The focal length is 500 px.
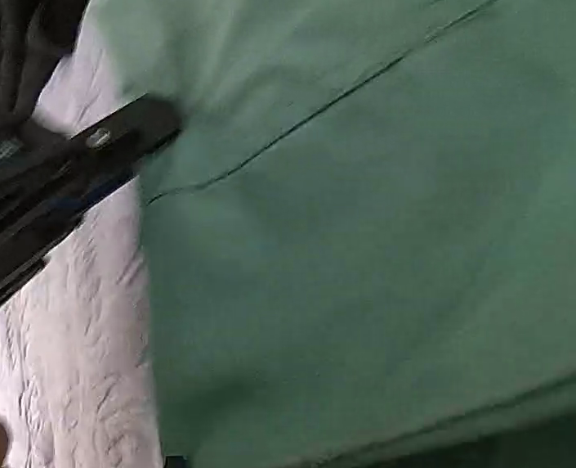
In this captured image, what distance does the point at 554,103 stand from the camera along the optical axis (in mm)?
87

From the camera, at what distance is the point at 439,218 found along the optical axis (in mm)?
102

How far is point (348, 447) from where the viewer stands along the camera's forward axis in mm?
96

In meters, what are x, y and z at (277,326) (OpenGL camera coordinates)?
(-0.003, -0.023, -0.124)

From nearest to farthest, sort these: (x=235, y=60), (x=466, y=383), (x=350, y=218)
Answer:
(x=466, y=383), (x=350, y=218), (x=235, y=60)

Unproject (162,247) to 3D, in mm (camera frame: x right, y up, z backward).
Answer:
(-42, -4, -165)

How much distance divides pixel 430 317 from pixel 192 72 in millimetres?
118

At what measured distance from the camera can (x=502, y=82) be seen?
0.096m

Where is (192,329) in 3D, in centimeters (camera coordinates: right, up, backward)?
(-2.7, -2.7, -14.1)

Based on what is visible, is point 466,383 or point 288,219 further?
point 288,219

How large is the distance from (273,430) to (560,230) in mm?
76

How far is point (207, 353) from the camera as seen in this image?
134 mm

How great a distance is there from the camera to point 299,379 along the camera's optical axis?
0.114 m

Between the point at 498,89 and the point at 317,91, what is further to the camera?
the point at 317,91

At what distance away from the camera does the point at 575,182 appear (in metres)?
0.081

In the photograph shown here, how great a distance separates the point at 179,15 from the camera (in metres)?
0.175

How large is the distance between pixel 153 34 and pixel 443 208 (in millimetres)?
141

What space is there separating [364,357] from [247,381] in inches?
1.36

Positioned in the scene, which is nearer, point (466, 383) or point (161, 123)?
point (466, 383)

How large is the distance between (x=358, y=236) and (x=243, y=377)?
46 mm

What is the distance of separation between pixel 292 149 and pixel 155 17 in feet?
0.324

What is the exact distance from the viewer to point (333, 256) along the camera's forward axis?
0.119 m

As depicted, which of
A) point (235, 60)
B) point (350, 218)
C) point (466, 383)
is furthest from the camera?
point (235, 60)
